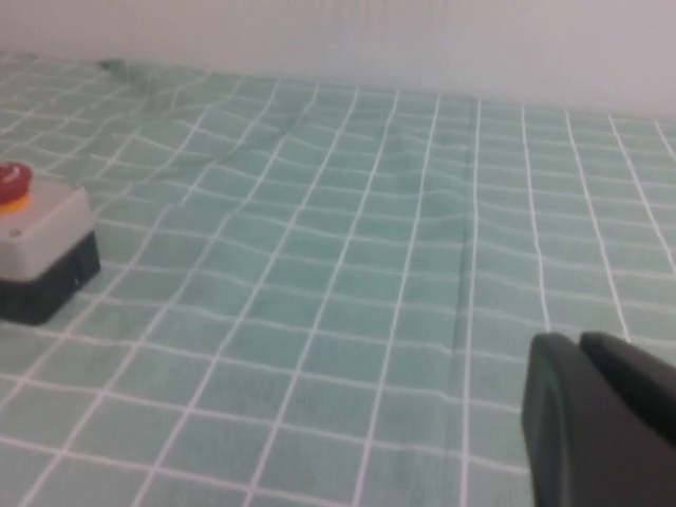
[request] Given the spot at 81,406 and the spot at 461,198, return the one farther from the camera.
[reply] the spot at 461,198
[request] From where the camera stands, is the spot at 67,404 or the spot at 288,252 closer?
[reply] the spot at 67,404
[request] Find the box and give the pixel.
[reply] 42,238
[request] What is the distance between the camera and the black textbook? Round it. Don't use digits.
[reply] no black textbook visible
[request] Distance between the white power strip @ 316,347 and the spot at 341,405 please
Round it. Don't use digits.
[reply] no white power strip visible
